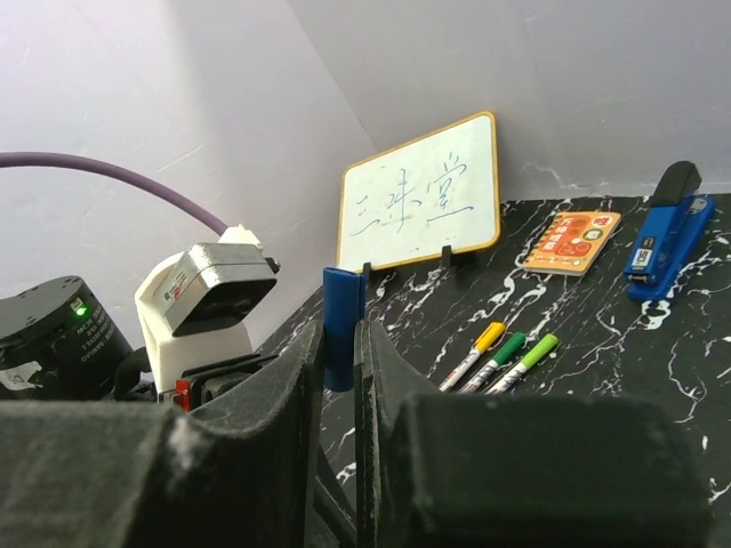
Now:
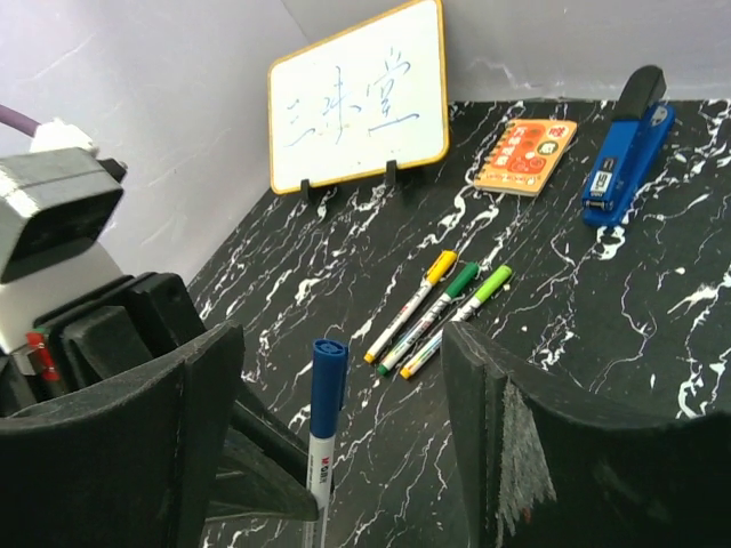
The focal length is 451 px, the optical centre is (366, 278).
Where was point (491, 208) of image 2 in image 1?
[539, 287]
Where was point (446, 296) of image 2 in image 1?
[493, 362]
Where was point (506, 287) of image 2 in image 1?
[552, 355]
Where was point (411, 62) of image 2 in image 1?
[467, 164]
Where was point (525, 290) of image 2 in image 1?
[571, 358]
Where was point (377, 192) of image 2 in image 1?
[432, 275]
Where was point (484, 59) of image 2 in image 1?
[534, 164]
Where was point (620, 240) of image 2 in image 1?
[666, 312]
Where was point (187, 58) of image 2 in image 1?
[278, 161]
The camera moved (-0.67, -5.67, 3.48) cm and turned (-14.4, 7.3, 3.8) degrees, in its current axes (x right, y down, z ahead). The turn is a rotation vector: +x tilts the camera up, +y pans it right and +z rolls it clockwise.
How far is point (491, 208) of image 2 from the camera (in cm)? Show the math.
Match in image 1: (539, 287)
Lens distortion: small
With the camera's turn undone = (539, 287) rotated by (14.4, -7.3, -3.8) degrees = (476, 164)
Disparity in y = 164 − 208 = -44 px
Pixels from centre = 164 − 278 = -114 px
Depth = (focal length × move down − pixels from centre × move ahead) ÷ disparity = (451 × (-5.67) − (-114) × 3.48) ÷ (-44) = (-2557.17 − (-396.72)) ÷ (-44) = -2160.45 ÷ (-44) = 49.1 cm
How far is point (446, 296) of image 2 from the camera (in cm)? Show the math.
Match in image 1: (493, 362)
Lens distortion: small
With the camera's turn undone = (493, 362) rotated by (14.4, -7.3, -3.8) degrees = (433, 240)
Disparity in y = 240 − 296 = -56 px
Pixels from centre = 240 − 278 = -38 px
Depth = (focal length × move down − pixels from centre × move ahead) ÷ disparity = (451 × (-5.67) − (-38) × 3.48) ÷ (-56) = (-2557.17 − (-132.24)) ÷ (-56) = -2424.93 ÷ (-56) = 43.3 cm
